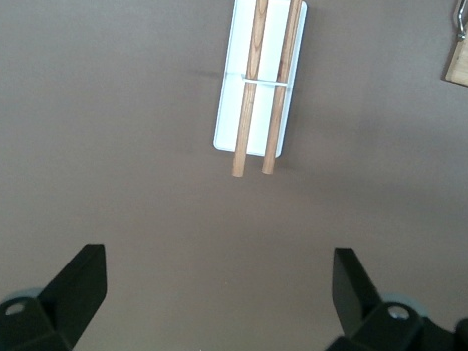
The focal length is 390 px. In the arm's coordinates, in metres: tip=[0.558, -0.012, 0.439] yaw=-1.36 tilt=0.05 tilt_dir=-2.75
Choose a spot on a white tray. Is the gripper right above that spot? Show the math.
White tray: at (226, 114)
Spot straight below the gripper: (235, 127)
Error right in the image ≈ -0.013 m
Error up in the image ≈ 0.018 m
Image right, in the arm's axes = (cos(yaw), sin(yaw)) = (cos(-1.36), sin(-1.36)) = (0.209, -0.978)
Image up, in the arm's axes = (-sin(yaw), cos(yaw)) = (0.978, 0.209)
Move = error right × image right + error up × image up = -0.013 × (0.209, -0.978) + 0.018 × (0.978, 0.209) = (0.015, 0.016) m
New position = tip + move = (0.558, -0.012) + (0.015, 0.016) = (0.573, 0.004) m
Distance to move = √(0.015² + 0.016²) = 0.022 m
Lined up (within 0.02 m)? 0.022 ≥ 0.02, so no
